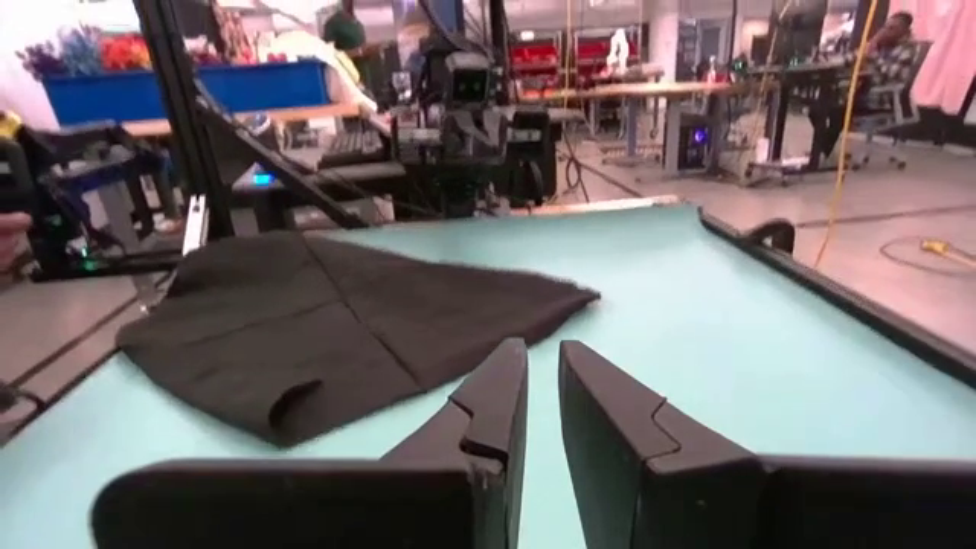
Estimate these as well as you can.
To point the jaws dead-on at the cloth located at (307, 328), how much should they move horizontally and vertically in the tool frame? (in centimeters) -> 19.2 centimeters to the left / 16.1 centimeters down
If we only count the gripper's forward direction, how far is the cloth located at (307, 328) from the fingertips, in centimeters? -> 33.3 centimeters
